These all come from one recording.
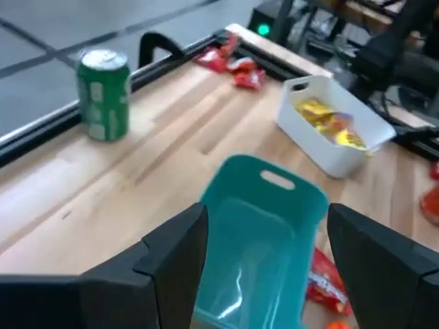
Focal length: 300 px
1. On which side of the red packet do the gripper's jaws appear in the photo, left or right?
Left.
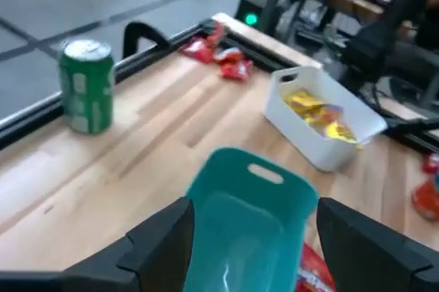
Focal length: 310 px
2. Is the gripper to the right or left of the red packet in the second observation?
Left.
